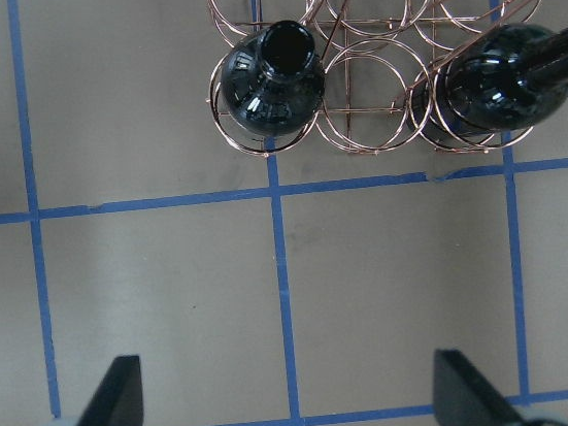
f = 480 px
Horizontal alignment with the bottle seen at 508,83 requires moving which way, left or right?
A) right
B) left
A
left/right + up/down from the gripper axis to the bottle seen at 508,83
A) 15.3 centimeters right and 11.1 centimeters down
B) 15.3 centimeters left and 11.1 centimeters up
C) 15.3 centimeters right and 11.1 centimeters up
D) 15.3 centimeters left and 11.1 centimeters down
C
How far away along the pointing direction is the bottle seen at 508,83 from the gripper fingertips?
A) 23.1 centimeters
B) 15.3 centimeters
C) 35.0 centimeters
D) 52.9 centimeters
B
